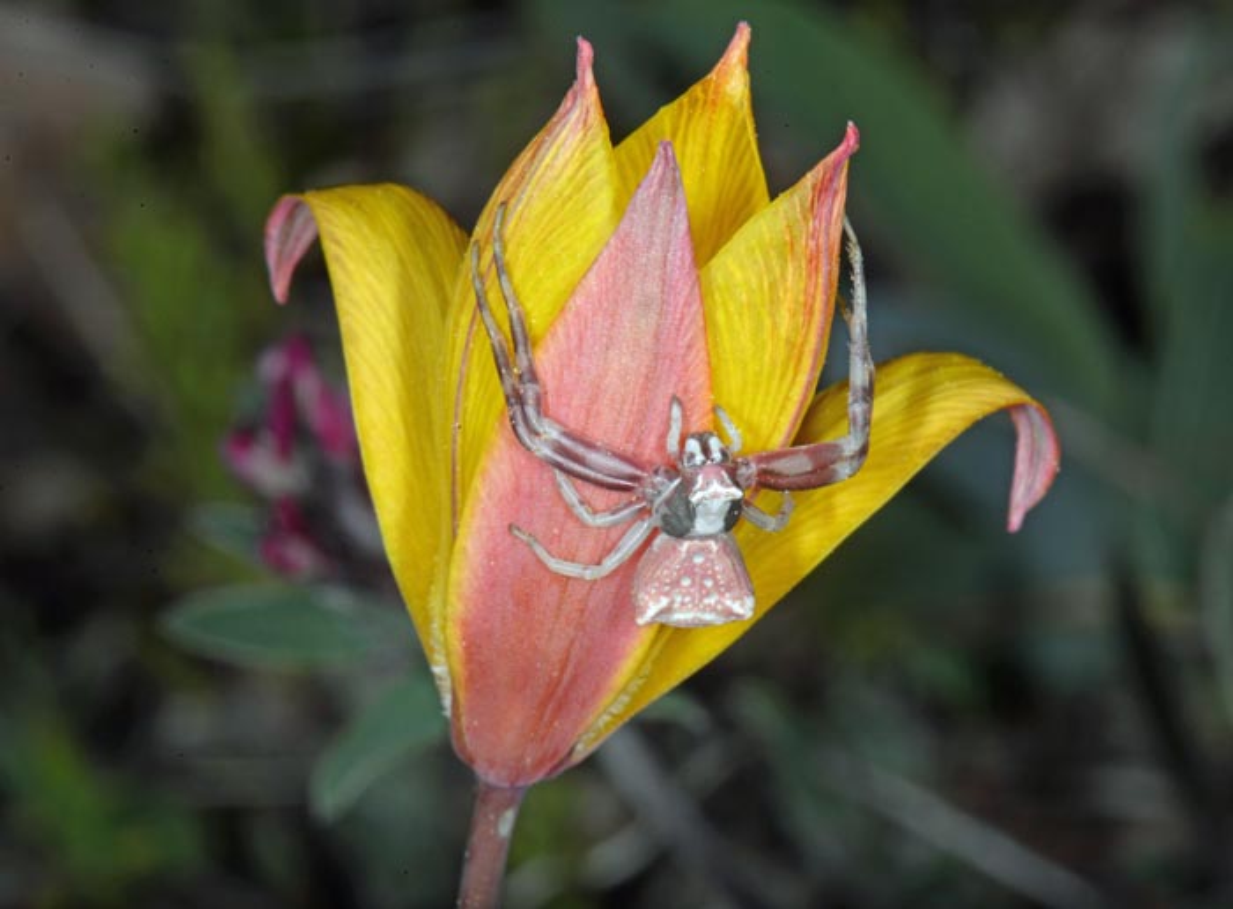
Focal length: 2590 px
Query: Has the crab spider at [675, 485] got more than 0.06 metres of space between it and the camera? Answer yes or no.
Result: Yes.
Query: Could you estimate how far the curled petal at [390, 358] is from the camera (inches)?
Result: ~4.4 inches.
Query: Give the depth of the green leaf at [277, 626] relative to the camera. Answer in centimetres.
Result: ~15.2 centimetres.
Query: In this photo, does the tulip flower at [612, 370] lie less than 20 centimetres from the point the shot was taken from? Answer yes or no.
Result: Yes.
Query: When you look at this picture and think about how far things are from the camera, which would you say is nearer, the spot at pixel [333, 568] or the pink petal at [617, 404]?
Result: The pink petal at [617, 404].
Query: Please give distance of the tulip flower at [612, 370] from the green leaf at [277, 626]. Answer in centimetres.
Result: ~5.4 centimetres.
